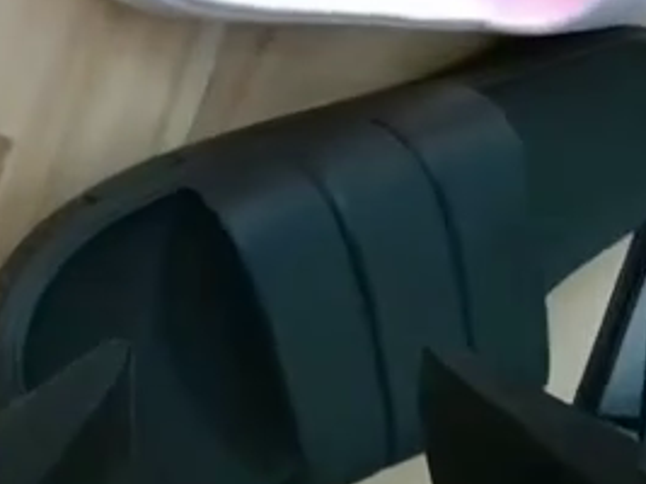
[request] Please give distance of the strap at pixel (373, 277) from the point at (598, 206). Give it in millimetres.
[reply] 120
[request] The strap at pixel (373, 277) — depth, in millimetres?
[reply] 209
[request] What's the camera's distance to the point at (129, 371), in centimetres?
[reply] 9.7
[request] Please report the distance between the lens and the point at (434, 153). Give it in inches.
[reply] 8.5
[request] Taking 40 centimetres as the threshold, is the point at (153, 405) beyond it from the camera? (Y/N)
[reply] N.
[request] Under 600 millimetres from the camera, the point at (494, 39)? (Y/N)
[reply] Y.
